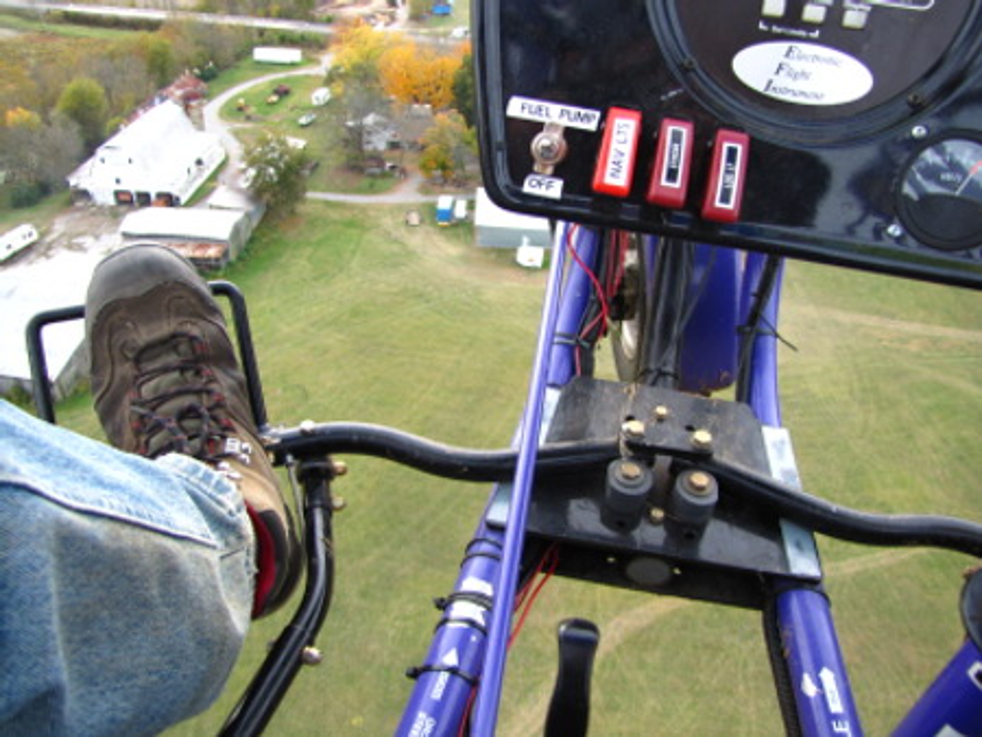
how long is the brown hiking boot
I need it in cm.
29.0 centimetres
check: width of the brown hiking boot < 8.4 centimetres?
no
